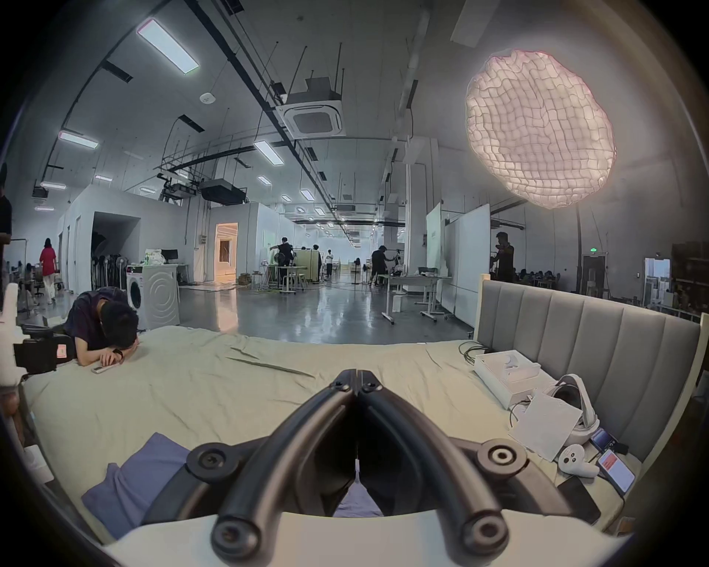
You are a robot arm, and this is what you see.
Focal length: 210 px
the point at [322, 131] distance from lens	3.2 m
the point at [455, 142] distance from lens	5.2 m
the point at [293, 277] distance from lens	6.2 m
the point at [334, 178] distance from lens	7.4 m
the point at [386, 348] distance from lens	1.0 m
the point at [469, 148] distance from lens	5.3 m
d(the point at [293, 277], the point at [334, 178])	4.2 m
